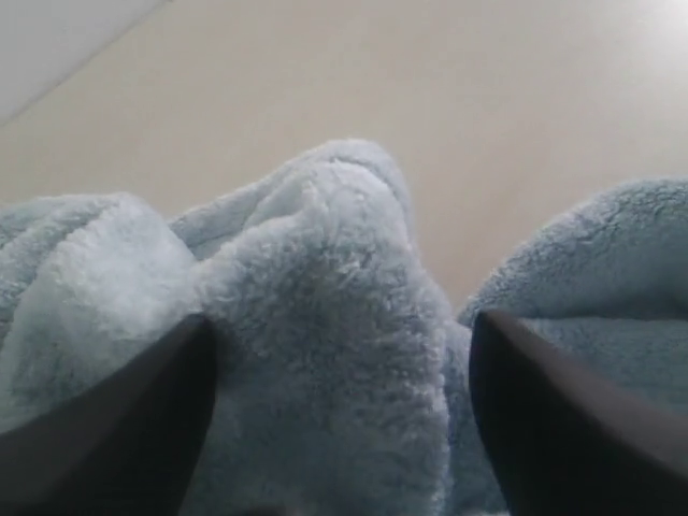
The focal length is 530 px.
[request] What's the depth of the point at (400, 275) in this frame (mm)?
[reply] 122 mm
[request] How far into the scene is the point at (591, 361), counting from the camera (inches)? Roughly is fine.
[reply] 6 in
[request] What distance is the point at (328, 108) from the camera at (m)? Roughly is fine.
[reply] 0.25 m
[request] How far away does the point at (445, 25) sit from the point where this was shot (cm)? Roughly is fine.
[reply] 27 cm
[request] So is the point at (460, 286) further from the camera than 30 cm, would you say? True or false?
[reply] False
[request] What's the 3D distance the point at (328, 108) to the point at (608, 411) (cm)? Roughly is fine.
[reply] 20 cm
